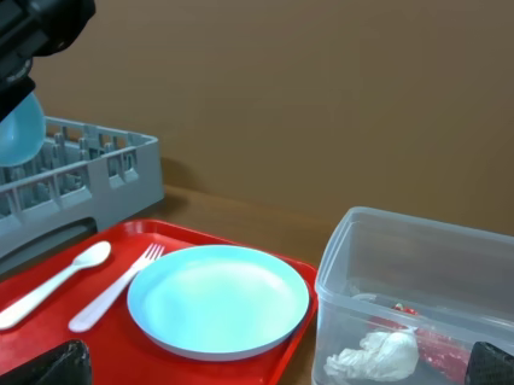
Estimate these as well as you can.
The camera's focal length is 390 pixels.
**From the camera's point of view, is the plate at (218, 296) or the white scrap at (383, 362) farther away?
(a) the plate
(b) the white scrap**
(a)

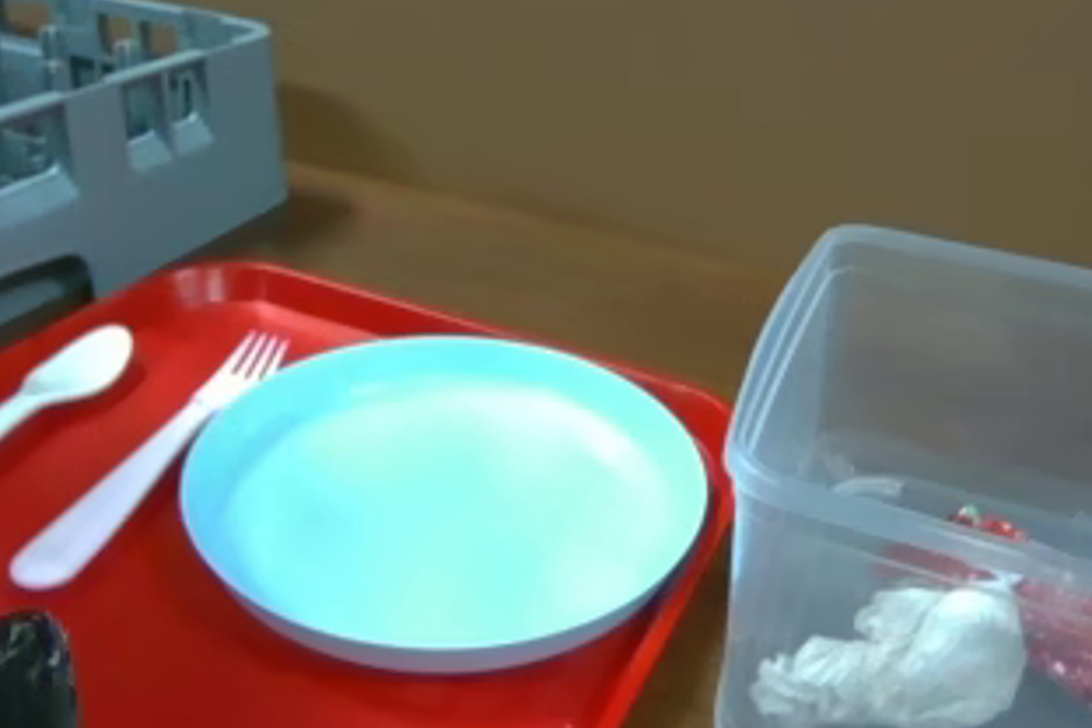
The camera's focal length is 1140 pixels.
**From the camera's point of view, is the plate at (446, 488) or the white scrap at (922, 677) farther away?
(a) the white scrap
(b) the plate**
(b)

